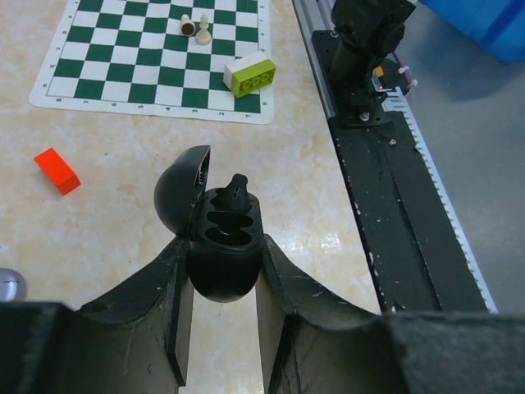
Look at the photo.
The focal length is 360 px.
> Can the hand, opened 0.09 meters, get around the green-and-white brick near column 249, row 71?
yes
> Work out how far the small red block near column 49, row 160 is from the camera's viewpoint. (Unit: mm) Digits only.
409
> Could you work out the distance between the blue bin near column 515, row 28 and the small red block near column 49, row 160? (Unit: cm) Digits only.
70.2
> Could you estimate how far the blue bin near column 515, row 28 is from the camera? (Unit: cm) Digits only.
54.2
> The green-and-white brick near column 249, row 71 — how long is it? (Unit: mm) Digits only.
73
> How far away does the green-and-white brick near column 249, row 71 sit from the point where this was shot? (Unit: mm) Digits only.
493
